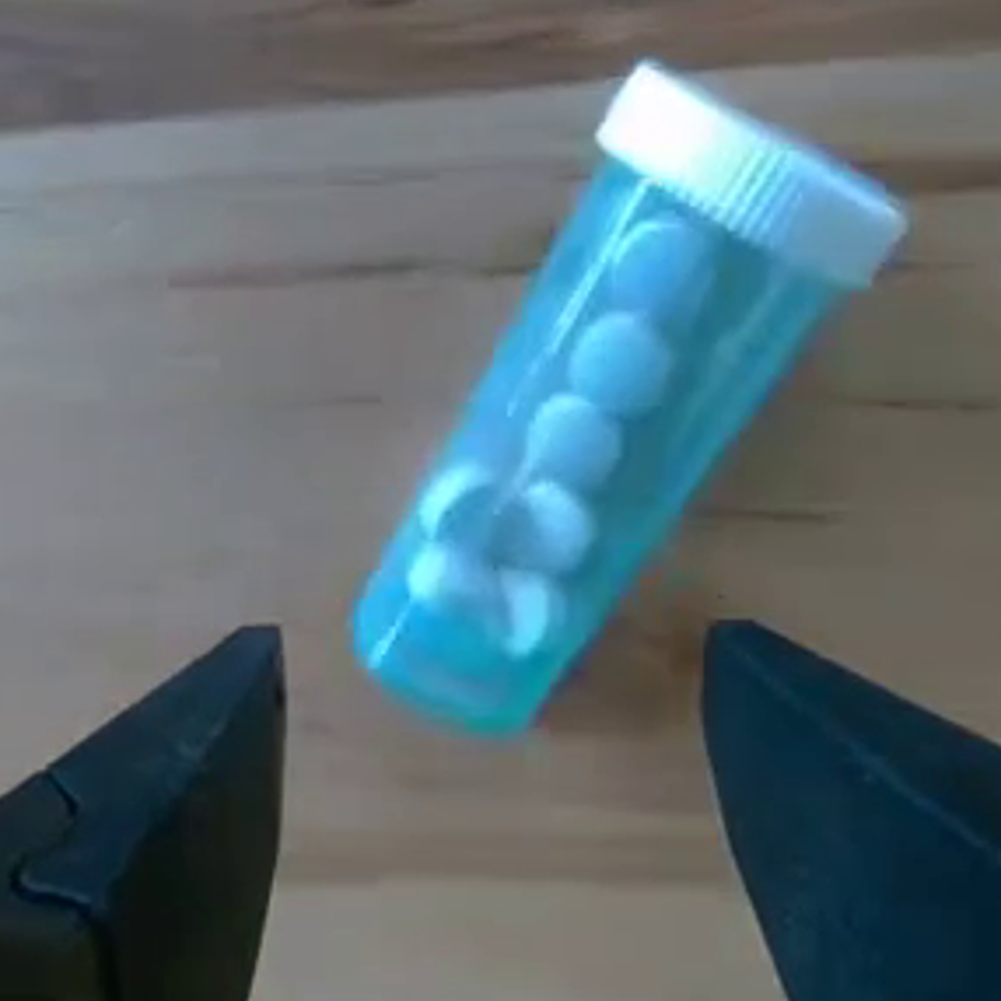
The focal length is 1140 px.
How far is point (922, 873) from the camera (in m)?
0.070
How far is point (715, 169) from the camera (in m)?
0.090
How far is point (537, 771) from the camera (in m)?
0.135
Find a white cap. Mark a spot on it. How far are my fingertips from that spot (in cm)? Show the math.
Where the fingertips would meet: pixel (514, 664), depth ≈ 10.9 cm
White cap: pixel (736, 169), depth ≈ 9.0 cm
Forward = object depth - fingertip depth = 9.0 - 10.9 = -1.9 cm
Right of the fingertips ≈ 1.6 cm
Down from the fingertips ≈ -4.2 cm
Straight-line distance = √(forward² + right² + down²) = √((-1.9)² + 1.6² + (-4.2)²) = 4.9 cm
